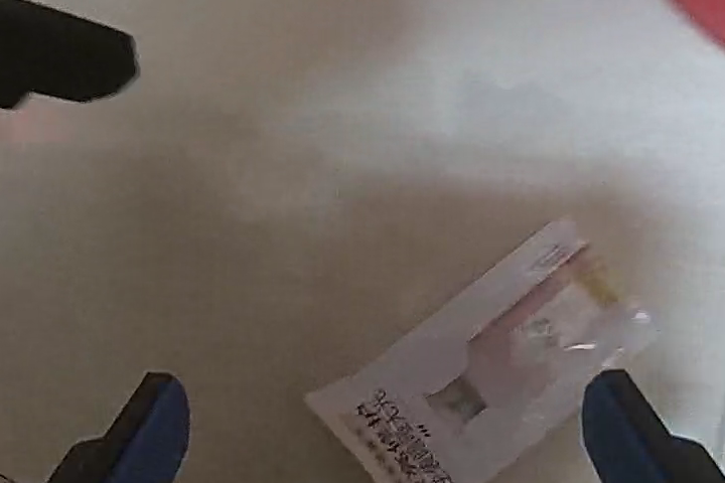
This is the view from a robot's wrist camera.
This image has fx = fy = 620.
Find a wrapper and give the pixel. (478, 384)
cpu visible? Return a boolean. False
